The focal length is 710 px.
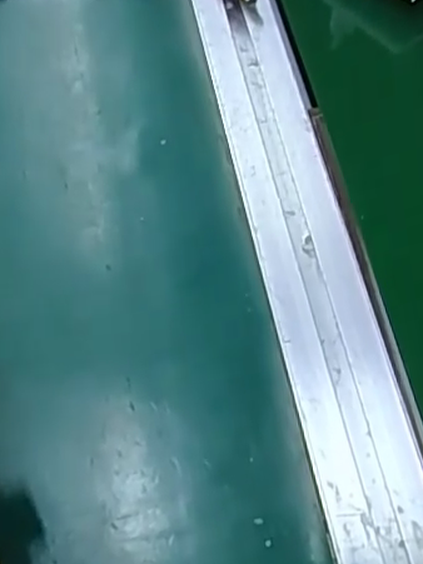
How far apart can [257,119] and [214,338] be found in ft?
0.368

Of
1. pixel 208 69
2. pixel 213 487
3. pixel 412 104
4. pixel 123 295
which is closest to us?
pixel 213 487

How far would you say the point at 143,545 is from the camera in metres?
0.251

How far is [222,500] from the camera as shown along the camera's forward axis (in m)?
0.255

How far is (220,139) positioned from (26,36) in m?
0.114

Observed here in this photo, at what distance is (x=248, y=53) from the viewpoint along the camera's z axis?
356mm

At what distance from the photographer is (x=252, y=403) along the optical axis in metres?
0.269

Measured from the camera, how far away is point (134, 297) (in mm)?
292

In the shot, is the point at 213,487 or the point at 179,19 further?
the point at 179,19

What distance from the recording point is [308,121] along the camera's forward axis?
32.3 cm

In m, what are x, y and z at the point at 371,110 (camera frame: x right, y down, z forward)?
(0.095, -0.102, 0.411)

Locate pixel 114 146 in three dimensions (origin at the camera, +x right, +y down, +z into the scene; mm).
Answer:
(-43, -61, 323)

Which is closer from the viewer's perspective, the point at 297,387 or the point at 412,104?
the point at 297,387

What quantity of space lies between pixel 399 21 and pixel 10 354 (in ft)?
0.862

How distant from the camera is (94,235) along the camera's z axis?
30.5 centimetres

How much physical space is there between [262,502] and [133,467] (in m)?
0.048

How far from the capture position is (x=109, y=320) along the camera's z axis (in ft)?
0.946

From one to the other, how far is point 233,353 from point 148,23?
0.597 feet

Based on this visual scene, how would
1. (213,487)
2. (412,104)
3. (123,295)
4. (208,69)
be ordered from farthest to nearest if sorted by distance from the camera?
(412,104), (208,69), (123,295), (213,487)

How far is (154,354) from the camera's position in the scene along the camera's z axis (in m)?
0.281

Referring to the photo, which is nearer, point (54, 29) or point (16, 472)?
point (16, 472)

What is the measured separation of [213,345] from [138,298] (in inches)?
1.46

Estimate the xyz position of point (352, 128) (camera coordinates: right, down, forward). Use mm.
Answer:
(86, -94, 423)
